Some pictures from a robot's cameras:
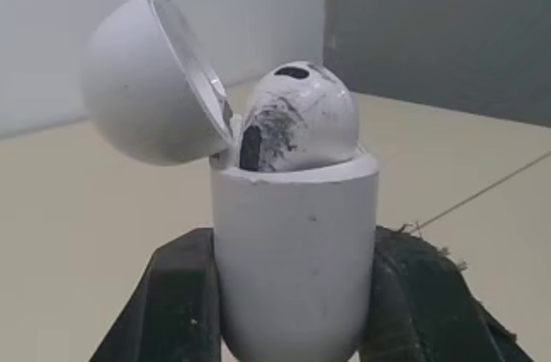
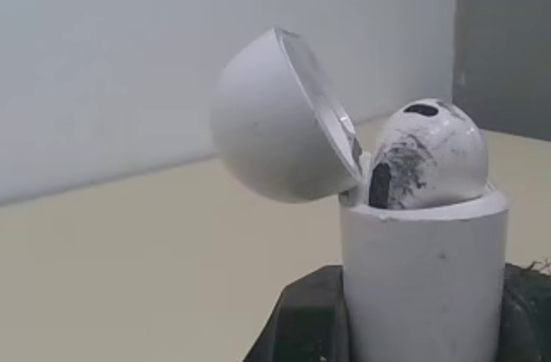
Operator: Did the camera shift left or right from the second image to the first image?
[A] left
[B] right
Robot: [B] right
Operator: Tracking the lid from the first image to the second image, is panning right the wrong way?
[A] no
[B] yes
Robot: [A] no
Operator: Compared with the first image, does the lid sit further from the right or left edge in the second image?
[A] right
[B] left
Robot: [B] left
